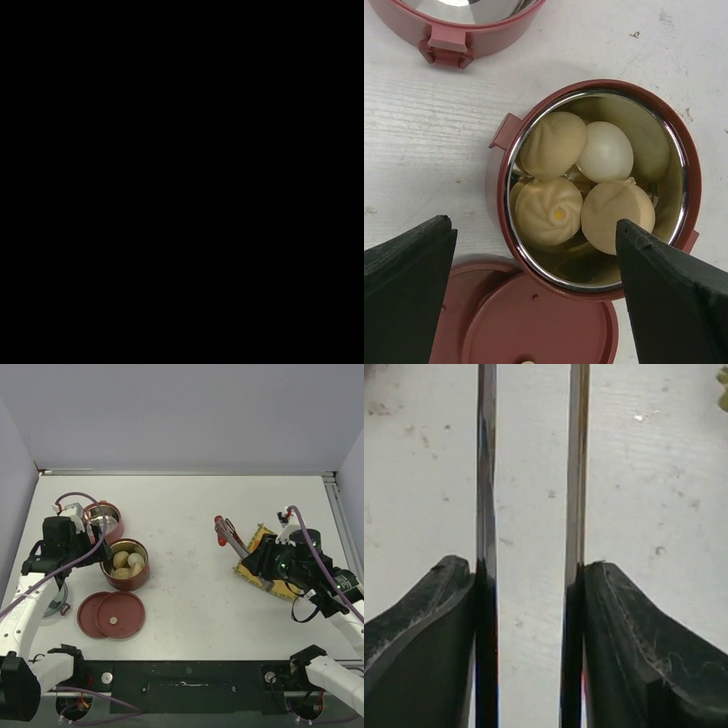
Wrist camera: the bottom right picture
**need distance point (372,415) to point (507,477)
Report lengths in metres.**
0.126 m.

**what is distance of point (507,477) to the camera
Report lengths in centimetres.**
40.7 cm.

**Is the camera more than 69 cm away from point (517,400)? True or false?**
False.

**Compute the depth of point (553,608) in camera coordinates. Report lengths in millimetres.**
395 mm.

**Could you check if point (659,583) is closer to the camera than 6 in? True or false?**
False.

